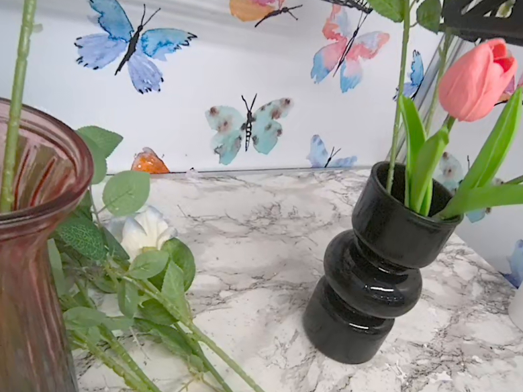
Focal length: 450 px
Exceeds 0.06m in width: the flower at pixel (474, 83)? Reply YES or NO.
NO.
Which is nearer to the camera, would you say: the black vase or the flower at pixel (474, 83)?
The flower.
